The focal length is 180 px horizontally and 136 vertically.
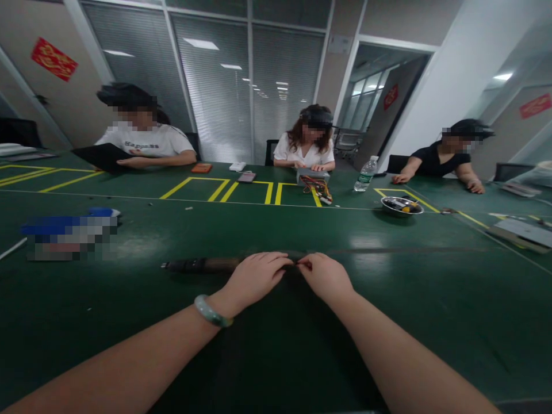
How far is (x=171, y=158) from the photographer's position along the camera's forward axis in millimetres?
1122

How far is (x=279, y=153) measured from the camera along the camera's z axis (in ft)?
3.995

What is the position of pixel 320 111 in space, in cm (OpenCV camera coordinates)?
(23.9, -67.8, 91.9)

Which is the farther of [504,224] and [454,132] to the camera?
[454,132]

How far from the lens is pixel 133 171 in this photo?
0.991 m

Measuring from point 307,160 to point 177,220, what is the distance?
94.3cm

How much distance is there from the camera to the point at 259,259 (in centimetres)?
36.8

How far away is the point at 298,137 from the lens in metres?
1.095

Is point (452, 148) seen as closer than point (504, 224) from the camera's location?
No

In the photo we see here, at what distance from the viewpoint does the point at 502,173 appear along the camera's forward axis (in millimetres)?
1676

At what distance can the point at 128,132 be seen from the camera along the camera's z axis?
112.4cm

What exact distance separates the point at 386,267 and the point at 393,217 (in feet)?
1.095

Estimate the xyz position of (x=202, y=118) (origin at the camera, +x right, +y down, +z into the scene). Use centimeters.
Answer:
(-106.0, -172.9, 270.7)

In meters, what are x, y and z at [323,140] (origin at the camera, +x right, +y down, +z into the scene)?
(0.306, -0.562, 1.101)

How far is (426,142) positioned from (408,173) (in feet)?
5.788

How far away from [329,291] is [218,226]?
393 mm

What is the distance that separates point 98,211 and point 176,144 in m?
0.757

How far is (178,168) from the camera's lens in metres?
1.147

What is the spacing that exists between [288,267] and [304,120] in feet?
3.431

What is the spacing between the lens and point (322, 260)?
34.8 centimetres
